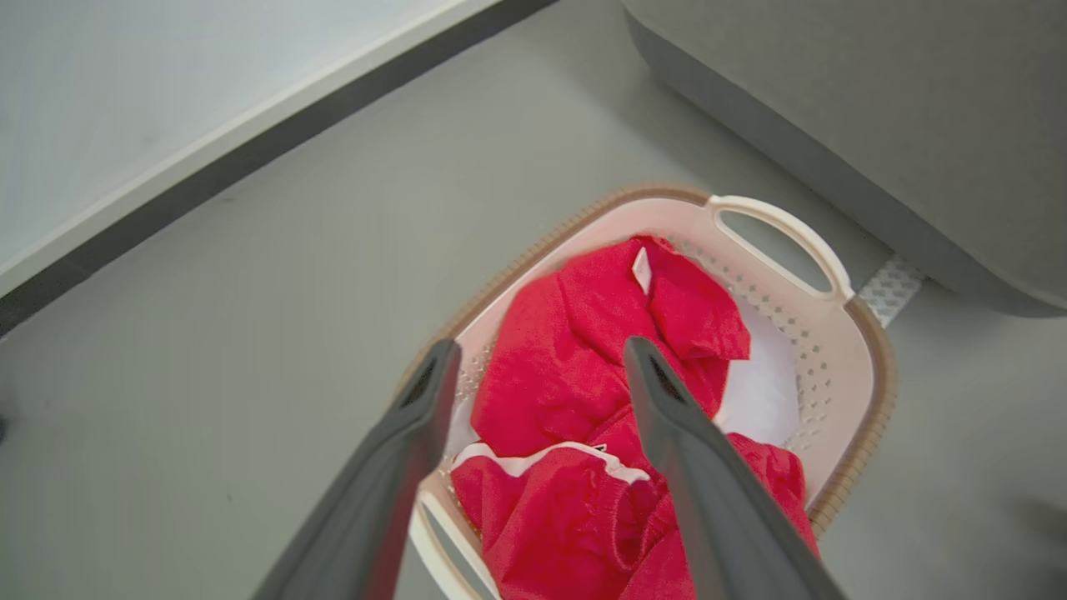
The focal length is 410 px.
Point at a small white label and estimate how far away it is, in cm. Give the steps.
Position in the image: (643, 272)
Edge pixels: (637, 253), (647, 294)
Size in the image = √((647 − 637)² + (294 − 253)²) = 42 px
Physical size ≈ 3.6 cm
Depth = focal length × physical size / size in the image = 410 × 3.6 / 42 = 35.1 cm
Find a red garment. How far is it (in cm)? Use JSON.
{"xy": [576, 526], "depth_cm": 23.6}
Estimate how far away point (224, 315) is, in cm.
46.6
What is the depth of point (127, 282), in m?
0.495
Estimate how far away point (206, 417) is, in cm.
42.0
